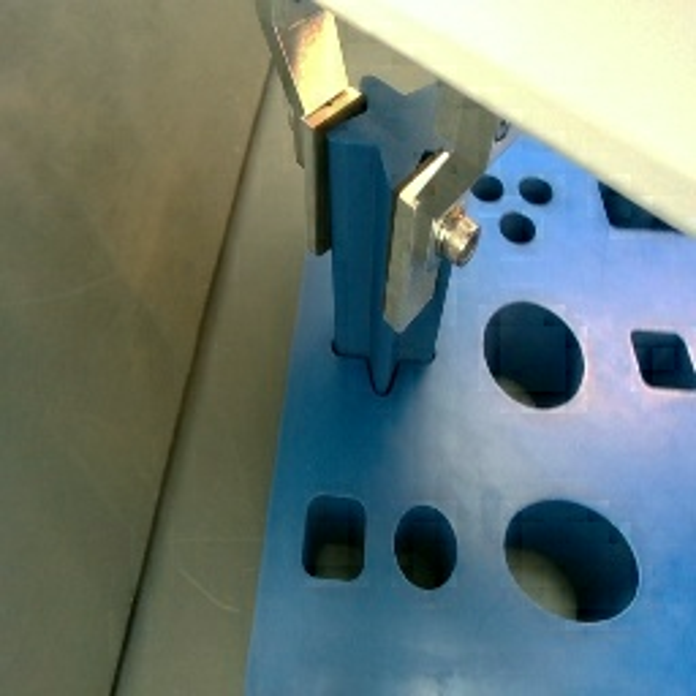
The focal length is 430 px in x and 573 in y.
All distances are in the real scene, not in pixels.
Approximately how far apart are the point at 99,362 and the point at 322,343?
115 mm

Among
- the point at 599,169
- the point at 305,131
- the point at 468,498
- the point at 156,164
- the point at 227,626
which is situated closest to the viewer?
the point at 599,169

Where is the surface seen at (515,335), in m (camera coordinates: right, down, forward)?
(0.090, -0.006, 0.218)

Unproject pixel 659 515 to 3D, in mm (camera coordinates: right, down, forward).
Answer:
(122, 47, 161)

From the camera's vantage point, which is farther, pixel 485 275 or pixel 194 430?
pixel 194 430

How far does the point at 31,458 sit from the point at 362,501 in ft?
0.47

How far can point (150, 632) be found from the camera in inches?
7.78

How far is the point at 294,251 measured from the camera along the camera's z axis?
29.5cm

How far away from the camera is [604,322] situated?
0.655 ft

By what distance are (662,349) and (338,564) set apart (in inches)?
6.65

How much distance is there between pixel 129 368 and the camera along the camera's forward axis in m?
0.23

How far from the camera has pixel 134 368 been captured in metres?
0.23

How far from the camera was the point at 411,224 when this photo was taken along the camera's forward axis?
113 mm

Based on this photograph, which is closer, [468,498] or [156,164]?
[468,498]

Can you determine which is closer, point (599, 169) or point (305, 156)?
point (599, 169)

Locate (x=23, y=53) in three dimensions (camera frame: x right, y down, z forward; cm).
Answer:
(-16.8, -11.9, 22.4)

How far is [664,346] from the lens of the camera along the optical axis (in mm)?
199

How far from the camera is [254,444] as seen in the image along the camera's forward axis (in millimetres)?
236

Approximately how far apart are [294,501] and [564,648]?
10.3cm

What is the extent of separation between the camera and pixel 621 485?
16.6 centimetres

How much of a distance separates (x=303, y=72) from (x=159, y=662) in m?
0.20

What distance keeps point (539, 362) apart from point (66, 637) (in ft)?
0.79

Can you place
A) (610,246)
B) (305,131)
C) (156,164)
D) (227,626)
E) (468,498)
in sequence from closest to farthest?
(305,131)
(468,498)
(227,626)
(610,246)
(156,164)
